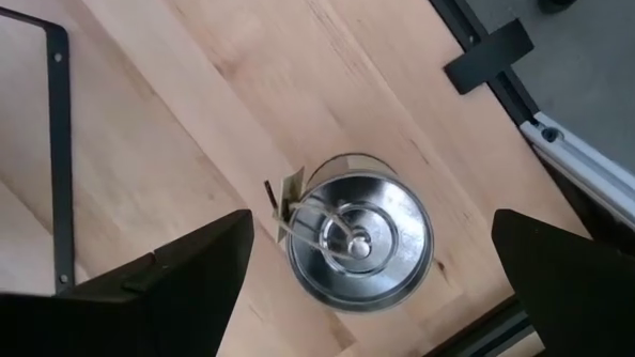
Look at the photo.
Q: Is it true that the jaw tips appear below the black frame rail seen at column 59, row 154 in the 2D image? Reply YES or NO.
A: YES
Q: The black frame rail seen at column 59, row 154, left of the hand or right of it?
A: left
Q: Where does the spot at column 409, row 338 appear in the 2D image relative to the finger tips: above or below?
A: below
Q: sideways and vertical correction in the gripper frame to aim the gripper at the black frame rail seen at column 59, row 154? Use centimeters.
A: 22.9 to the left, 2.4 down
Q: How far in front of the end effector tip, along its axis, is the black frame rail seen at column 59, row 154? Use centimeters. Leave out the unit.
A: 15.2
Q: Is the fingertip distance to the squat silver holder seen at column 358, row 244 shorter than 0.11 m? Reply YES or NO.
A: YES
